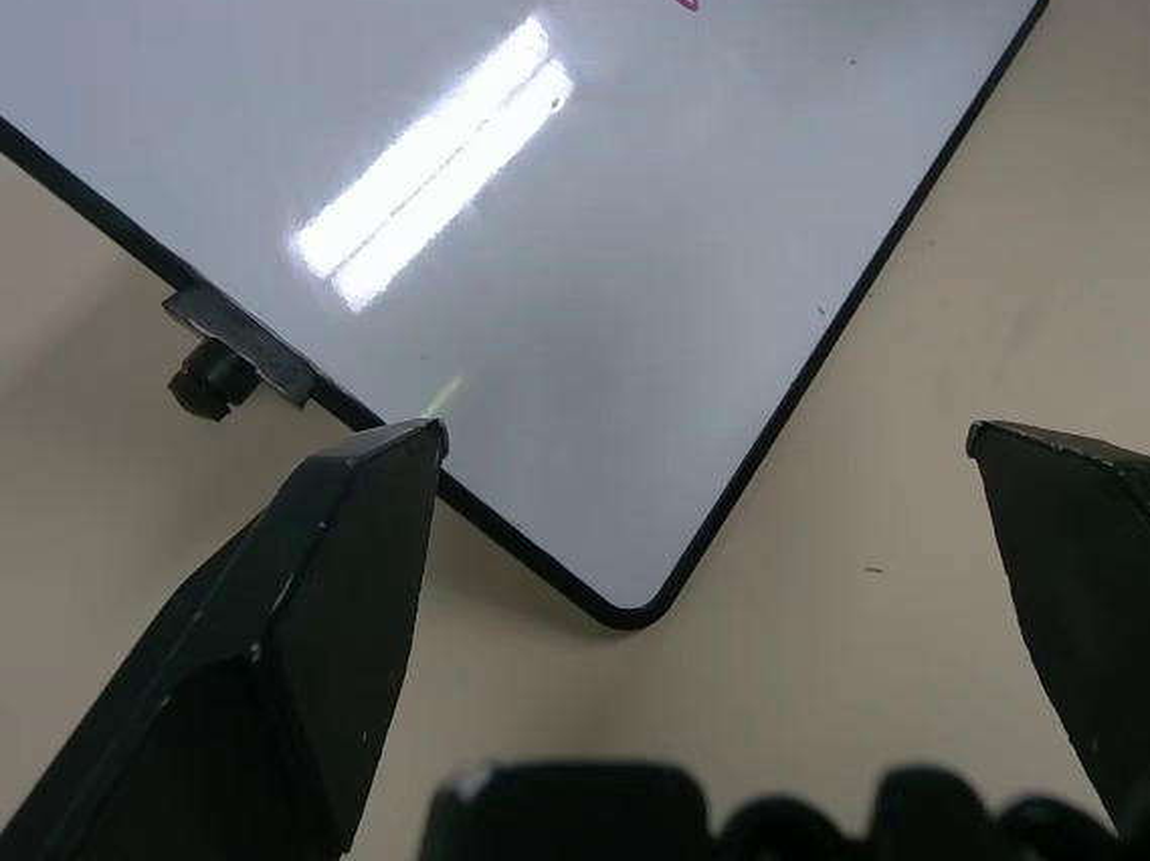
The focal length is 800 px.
The width across the small black knob works out to 0.013 meters.
